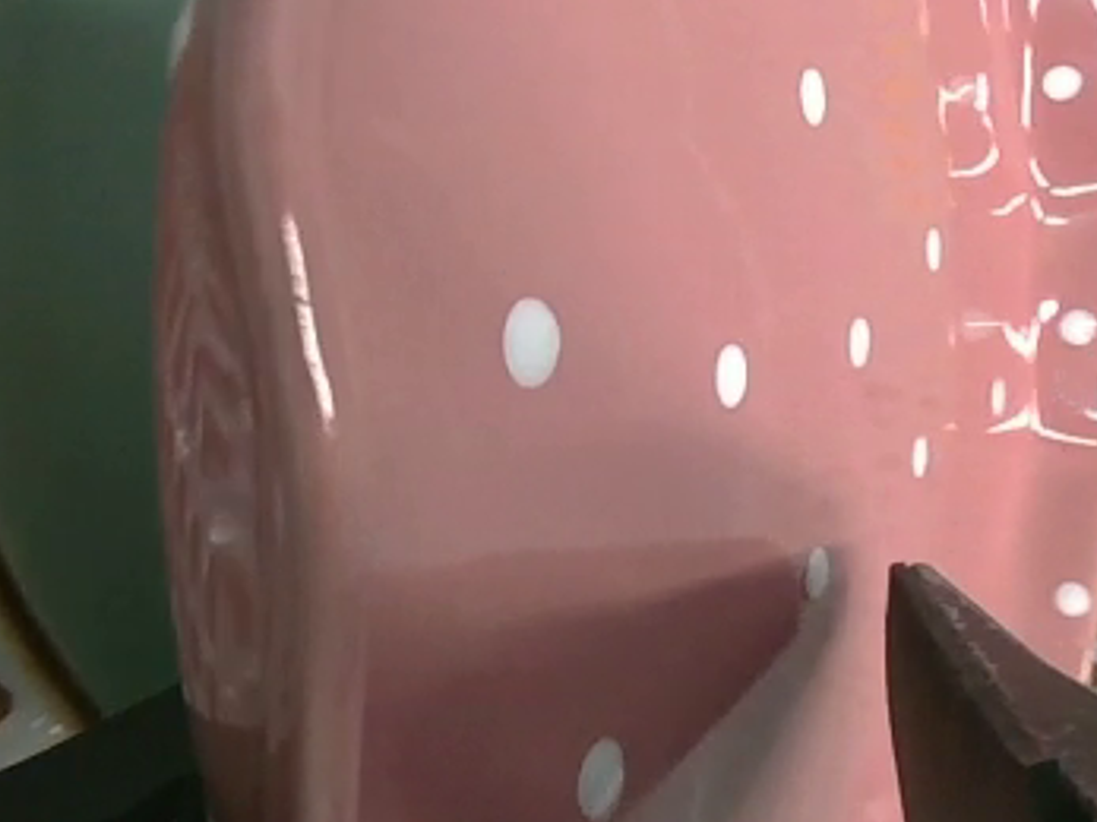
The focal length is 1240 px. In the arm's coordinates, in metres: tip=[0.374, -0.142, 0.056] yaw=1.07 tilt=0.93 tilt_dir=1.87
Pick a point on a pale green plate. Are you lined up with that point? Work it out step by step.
Pale green plate: at (45, 251)
Spot straight below the gripper: (660, 589)
Error right in the picture ≈ -0.053 m
Error up in the picture ≈ 0.041 m
Picture right, in the arm's axes = (cos(yaw), sin(yaw)) = (cos(1.07), sin(1.07)) = (0.480, 0.877)
Picture up, in the arm's axes = (-sin(yaw), cos(yaw)) = (-0.877, 0.480)
Move = error right × picture right + error up × picture up = -0.053 × (0.480, 0.877) + 0.041 × (-0.877, 0.480) = (-0.061, -0.027) m
Target = tip + move = (0.374, -0.142) + (-0.061, -0.027) = (0.313, -0.169) m
Length of the move = √((-0.061)² + (-0.027)²) = 0.067 m
Lined up (within 0.02 m)? 0.067 ≥ 0.02, so no
